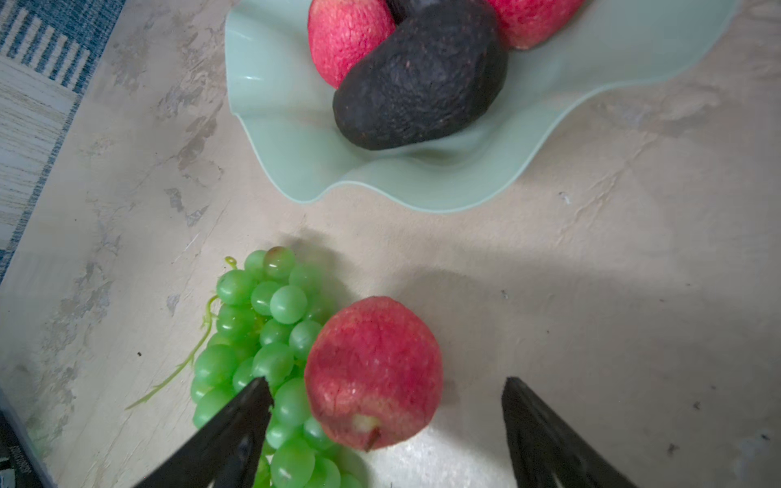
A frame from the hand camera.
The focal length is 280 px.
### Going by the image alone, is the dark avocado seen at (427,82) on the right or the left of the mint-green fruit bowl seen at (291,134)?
Right.

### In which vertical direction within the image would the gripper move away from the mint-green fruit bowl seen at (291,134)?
Down.

